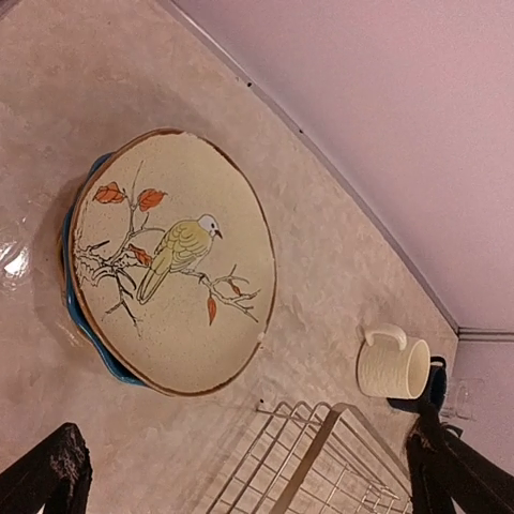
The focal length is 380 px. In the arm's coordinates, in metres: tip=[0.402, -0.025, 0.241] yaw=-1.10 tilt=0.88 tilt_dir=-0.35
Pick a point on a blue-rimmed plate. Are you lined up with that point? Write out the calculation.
Blue-rimmed plate: pixel (84, 327)
Where the gripper would land if lowered vertically: (48, 348)
Offset right in the image ≈ 0.005 m
Offset up in the image ≈ 0.023 m
Image right, in the arm's axes = (cos(yaw), sin(yaw)) = (cos(-1.10), sin(-1.10)) = (0.454, -0.891)
Image up, in the arm's axes = (-sin(yaw), cos(yaw)) = (0.891, 0.454)
Move = offset right × image right + offset up × image up = 0.005 × (0.454, -0.891) + 0.023 × (0.891, 0.454) = (0.023, 0.006) m
Goal = tip + move = (0.402, -0.025) + (0.023, 0.006) = (0.425, -0.019) m
Distance to move = √(0.023² + 0.006²) = 0.024 m
Lined up (within 0.02 m)? 0.024 ≥ 0.02, so no
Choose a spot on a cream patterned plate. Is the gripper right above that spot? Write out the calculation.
Cream patterned plate: pixel (177, 262)
Where the gripper would land if lowered vertically: (48, 348)
Offset right in the image ≈ 0.083 m
Offset up in the image ≈ 0.066 m
Image right, in the arm's axes = (cos(yaw), sin(yaw)) = (cos(-1.10), sin(-1.10)) = (0.454, -0.891)
Image up, in the arm's axes = (-sin(yaw), cos(yaw)) = (0.891, 0.454)
Move = offset right × image right + offset up × image up = 0.083 × (0.454, -0.891) + 0.066 × (0.891, 0.454) = (0.096, -0.044) m
Goal = tip + move = (0.402, -0.025) + (0.096, -0.044) = (0.498, -0.069) m
Distance to move = √(0.096² + (-0.044)²) = 0.106 m
Lined up (within 0.02 m)? 0.106 ≥ 0.02, so no
